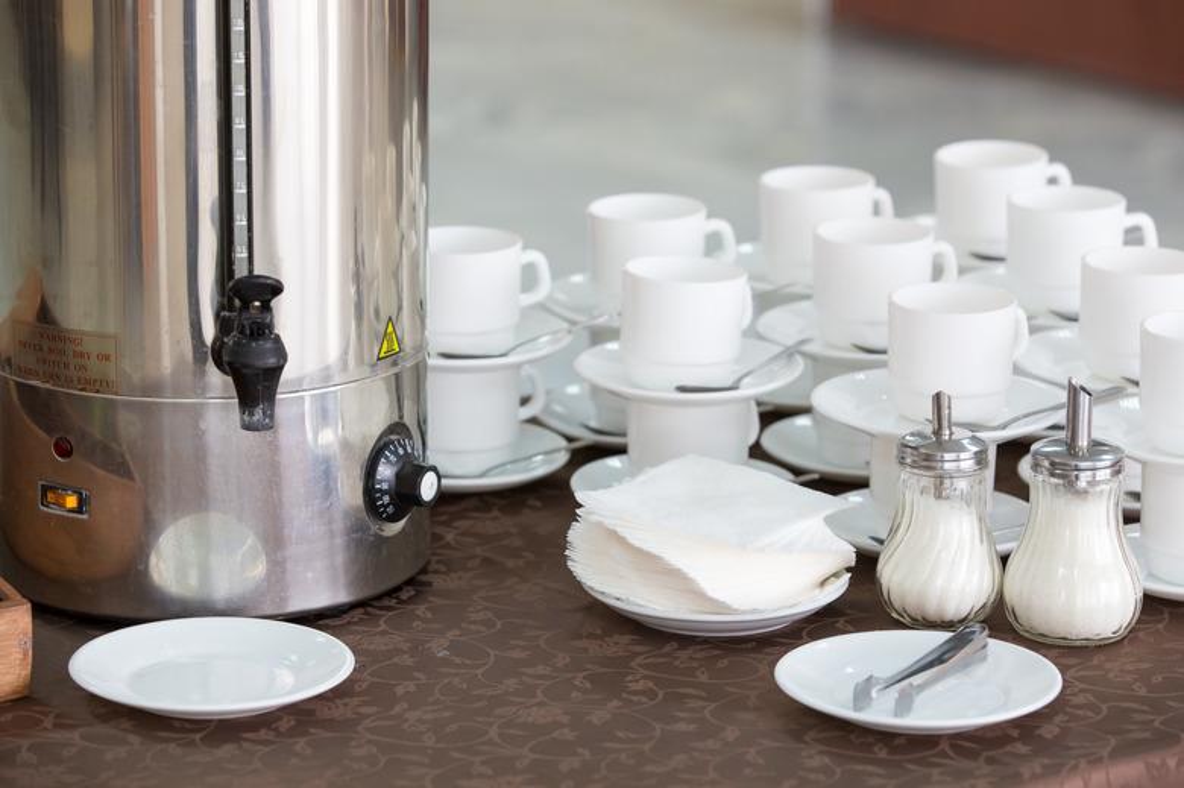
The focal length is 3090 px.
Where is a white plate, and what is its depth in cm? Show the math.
Position in the image: (210, 667)
Edges: (70, 670), (352, 664)
Span in the image = sqrt((352 - 70)^2 + (670 - 664)^2) = 282 px
True span: about 15.1 cm
Distance = focal length * true span / span in the image = 3090 * 15.1 / 282 = 165.5 cm
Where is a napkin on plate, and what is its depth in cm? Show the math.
Position in the image: (708, 539)
Edges: (568, 536), (853, 551)
Span in the image = sqrt((853 - 568)^2 + (551 - 536)^2) = 285 px
True span: about 15.8 cm
Distance = focal length * true span / span in the image = 3090 * 15.8 / 285 = 171.3 cm
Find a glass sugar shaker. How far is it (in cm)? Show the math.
Position in the image: (1073, 542)
Edges: (1070, 643), (1076, 381)
Span in the image = sqrt((1076 - 1070)^2 + (643 - 381)^2) = 262 px
True span: about 14.2 cm
Distance = focal length * true span / span in the image = 3090 * 14.2 / 262 = 167.5 cm
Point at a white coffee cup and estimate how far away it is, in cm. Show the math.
Position in the image: (1063, 240)
Edges: (1013, 281), (1121, 195)
Span in the image = sqrt((1121 - 1013)^2 + (281 - 195)^2) = 138 px
True span: about 9.1 cm
Distance = focal length * true span / span in the image = 3090 * 9.1 / 138 = 203.8 cm
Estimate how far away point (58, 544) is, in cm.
173.8
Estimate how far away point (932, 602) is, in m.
1.701
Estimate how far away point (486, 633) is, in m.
1.726
